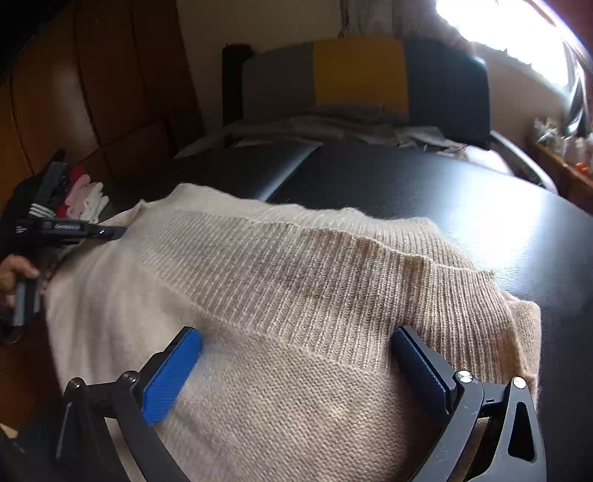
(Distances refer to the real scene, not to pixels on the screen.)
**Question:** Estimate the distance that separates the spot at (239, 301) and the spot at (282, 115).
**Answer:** Measured in 3D, the distance from the spot at (239, 301) to the spot at (282, 115) is 99.7 cm.

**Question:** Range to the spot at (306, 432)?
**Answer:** The spot at (306, 432) has a depth from the camera of 7.8 cm.

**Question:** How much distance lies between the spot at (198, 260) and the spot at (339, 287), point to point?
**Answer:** The direct distance between the spot at (198, 260) and the spot at (339, 287) works out to 10.1 cm.

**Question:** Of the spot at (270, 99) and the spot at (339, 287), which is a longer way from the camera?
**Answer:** Between the spot at (270, 99) and the spot at (339, 287), the more distant from the lens is the spot at (270, 99).

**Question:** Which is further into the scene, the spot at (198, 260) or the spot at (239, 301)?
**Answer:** From the camera's viewpoint, the farther of the spot at (198, 260) and the spot at (239, 301) is the spot at (198, 260).

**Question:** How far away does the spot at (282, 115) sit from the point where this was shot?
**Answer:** In camera coordinates, the spot at (282, 115) has a depth of 88.4 cm.

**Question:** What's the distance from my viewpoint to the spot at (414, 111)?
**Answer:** The distance between the lens and the spot at (414, 111) is 65.0 cm.

